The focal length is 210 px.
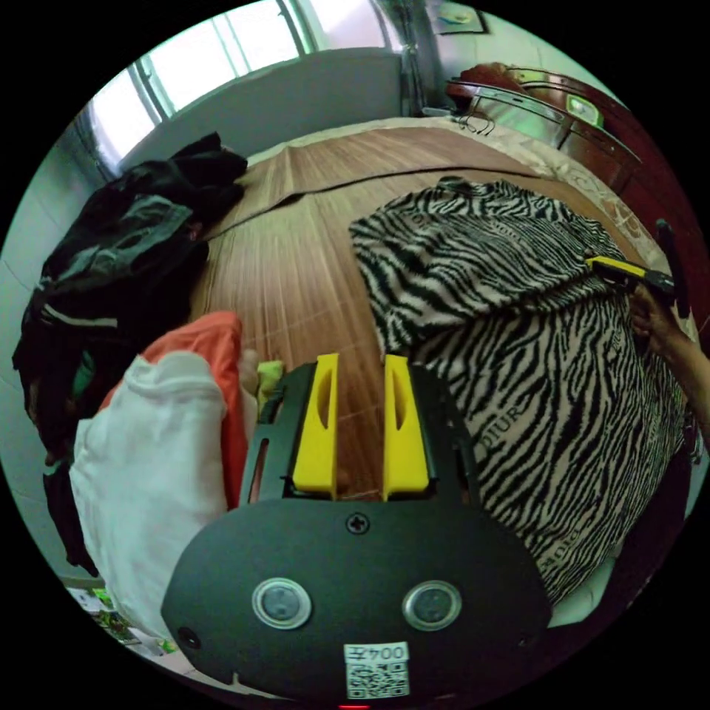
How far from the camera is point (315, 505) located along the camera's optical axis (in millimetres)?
50

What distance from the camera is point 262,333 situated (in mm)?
263

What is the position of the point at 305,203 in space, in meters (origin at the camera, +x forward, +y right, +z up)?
(0.368, -0.112, 0.342)

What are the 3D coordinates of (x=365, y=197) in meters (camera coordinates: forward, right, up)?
(0.347, 0.018, 0.333)

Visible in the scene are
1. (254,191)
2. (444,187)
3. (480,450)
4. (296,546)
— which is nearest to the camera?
(296,546)

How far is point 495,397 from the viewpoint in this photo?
0.188 meters

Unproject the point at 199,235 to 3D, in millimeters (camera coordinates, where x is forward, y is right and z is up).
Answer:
(396, -416, 334)

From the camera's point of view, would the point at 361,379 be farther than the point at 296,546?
Yes

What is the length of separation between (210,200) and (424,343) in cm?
66.0

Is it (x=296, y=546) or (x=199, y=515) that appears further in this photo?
(x=199, y=515)

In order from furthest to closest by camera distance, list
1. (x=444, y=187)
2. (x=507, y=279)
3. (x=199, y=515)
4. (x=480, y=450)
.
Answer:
(x=444, y=187), (x=507, y=279), (x=480, y=450), (x=199, y=515)

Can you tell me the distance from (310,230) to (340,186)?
0.185 m

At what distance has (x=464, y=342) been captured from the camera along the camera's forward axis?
214mm

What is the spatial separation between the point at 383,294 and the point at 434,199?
286 mm

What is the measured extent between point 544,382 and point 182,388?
1.115 ft

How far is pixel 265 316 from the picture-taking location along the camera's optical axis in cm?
27.2

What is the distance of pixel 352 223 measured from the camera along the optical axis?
279mm

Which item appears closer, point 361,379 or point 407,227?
point 361,379

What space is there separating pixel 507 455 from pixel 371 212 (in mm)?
418

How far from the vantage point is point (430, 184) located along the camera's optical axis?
34.9cm

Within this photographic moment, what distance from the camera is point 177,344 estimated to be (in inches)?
6.95

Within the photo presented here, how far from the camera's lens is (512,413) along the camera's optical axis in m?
0.179

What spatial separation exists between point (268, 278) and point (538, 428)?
1.358ft
